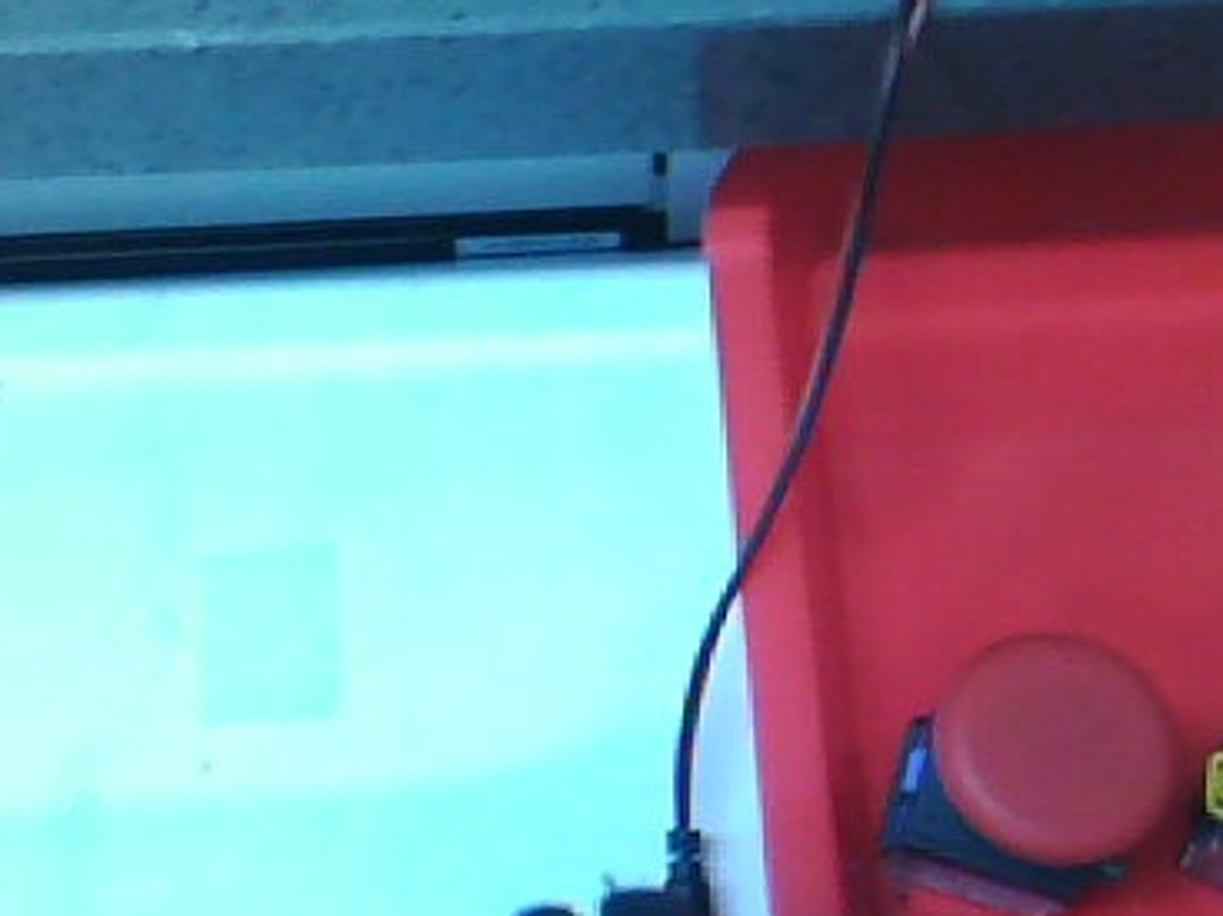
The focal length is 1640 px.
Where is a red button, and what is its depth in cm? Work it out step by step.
Location: (1054, 737)
Endpoints: (971, 664), (1145, 838)
Size in pixels = √((1145 - 971)² + (838 - 664)²) = 246 px
Real size ≈ 3.7 cm
Distance = focal length × real size / size in pixels = 1640 × 3.7 / 246 = 24.7 cm
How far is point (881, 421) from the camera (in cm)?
36.0
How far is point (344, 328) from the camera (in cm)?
37.6
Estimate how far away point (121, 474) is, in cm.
36.5
